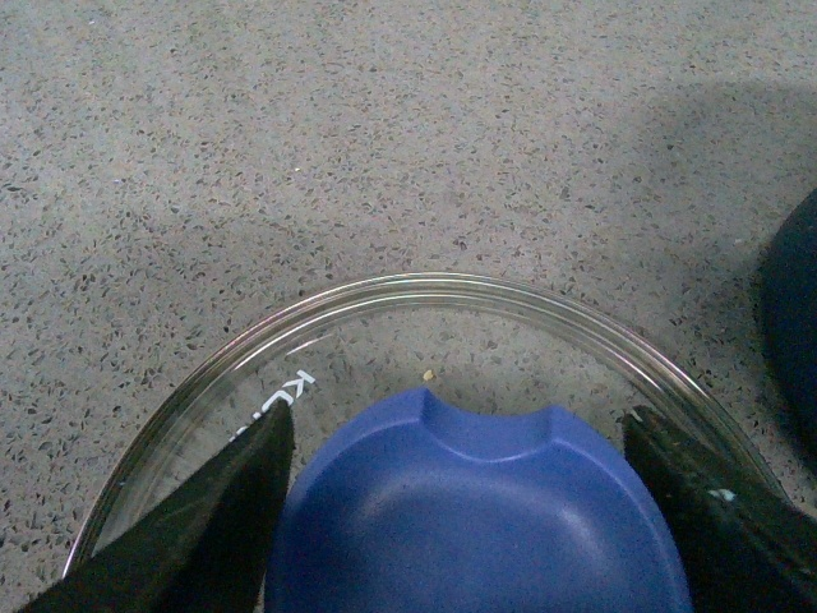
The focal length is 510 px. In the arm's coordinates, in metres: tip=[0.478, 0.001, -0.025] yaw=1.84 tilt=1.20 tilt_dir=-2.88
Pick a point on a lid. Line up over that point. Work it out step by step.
Lid: at (432, 505)
Going straight down, the gripper lands at: (436, 481)
Offset right in the image ≈ -0.005 m
Offset up in the image ≈ -0.021 m
Image right, in the arm's axes = (cos(yaw), sin(yaw)) = (cos(1.84), sin(1.84)) = (-0.266, 0.964)
Image up, in the arm's axes = (-sin(yaw), cos(yaw)) = (-0.964, -0.266)
Move = offset right × image right + offset up × image up = -0.005 × (-0.266, 0.964) + (-0.021) × (-0.964, -0.266) = (0.022, 0.001) m
Goal = tip + move = (0.478, 0.001) + (0.022, 0.001) = (0.500, 0.002) m
Length of the move = √(0.022² + 0.001²) = 0.022 m
Lined up to begin with (within 0.02 m)? 0.022 ≥ 0.02, so no
